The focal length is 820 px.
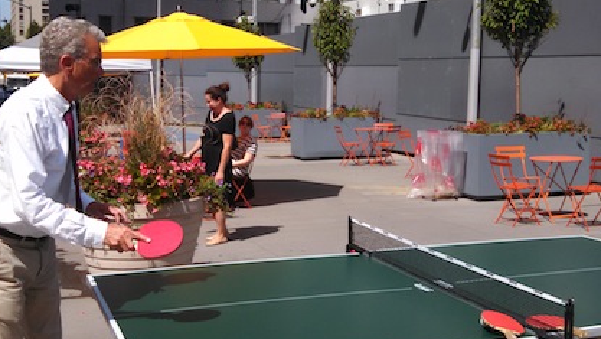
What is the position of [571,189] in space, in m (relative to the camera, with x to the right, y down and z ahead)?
(3.47, 0.26, 10.45)

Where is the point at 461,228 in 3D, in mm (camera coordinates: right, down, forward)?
(2027, 742, 10255)

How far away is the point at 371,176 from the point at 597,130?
13.7 feet

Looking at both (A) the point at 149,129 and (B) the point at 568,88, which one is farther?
(B) the point at 568,88

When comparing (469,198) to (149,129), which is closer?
(149,129)

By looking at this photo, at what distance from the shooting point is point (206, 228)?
10.3 metres

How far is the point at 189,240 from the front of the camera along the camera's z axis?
6.53 meters

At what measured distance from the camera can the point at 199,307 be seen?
376 centimetres

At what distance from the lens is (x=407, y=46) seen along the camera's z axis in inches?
786

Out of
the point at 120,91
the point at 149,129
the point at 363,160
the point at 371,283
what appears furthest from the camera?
the point at 363,160

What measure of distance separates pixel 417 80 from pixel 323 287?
52.1 ft

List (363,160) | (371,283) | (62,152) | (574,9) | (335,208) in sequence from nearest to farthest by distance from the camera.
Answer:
(62,152) < (371,283) < (335,208) < (574,9) < (363,160)

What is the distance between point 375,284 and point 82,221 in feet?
5.41

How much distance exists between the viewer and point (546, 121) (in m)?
13.3

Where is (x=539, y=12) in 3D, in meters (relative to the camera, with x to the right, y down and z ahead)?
(3.81, -2.50, 12.99)

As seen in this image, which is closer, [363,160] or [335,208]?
[335,208]

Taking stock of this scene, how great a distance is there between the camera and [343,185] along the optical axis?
47.4ft

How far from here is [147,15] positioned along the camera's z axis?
5372cm

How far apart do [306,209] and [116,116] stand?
438 cm

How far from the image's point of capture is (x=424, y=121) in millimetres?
19212

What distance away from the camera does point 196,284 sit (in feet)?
13.8

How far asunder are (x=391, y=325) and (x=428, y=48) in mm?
16140

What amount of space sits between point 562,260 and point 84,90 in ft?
10.00
